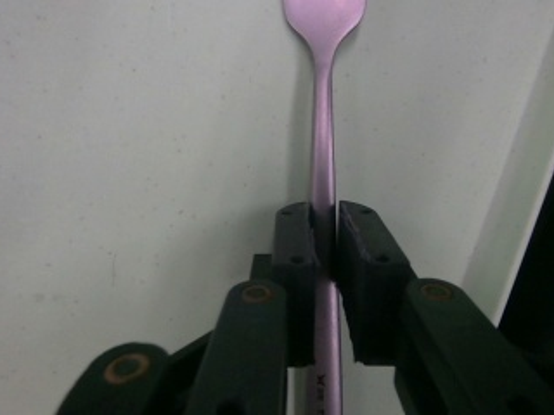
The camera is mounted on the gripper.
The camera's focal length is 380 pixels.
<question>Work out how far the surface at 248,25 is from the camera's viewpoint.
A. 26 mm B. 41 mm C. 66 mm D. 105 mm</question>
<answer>D. 105 mm</answer>
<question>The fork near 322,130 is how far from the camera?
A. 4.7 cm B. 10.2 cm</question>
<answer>B. 10.2 cm</answer>
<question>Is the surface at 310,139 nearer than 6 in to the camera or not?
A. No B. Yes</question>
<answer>B. Yes</answer>
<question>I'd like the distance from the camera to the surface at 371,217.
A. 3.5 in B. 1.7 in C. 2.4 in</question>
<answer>A. 3.5 in</answer>
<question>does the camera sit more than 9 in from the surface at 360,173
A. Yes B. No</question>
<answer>B. No</answer>
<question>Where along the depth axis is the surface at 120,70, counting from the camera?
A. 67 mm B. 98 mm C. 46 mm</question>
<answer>B. 98 mm</answer>
